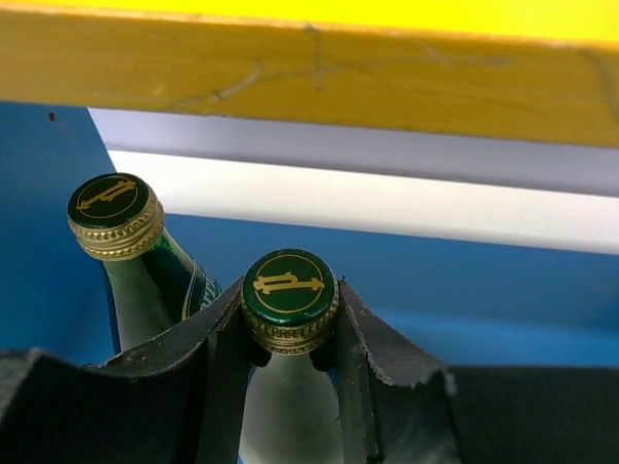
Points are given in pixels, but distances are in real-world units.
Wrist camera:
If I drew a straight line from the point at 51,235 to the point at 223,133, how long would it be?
Around 20.8 centimetres.
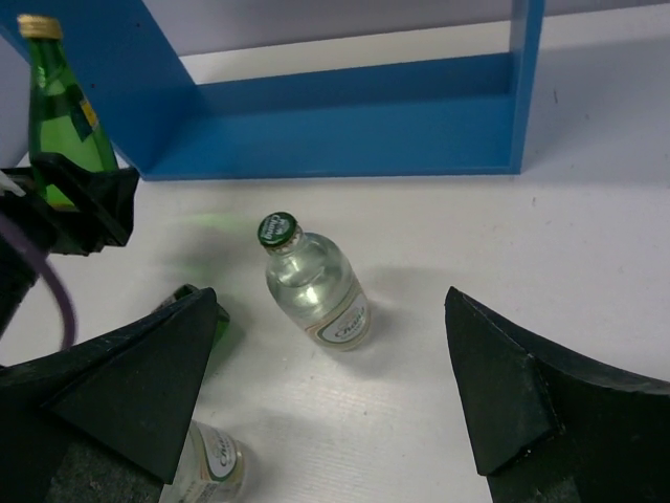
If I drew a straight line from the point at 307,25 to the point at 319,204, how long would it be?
Around 35.5 centimetres.
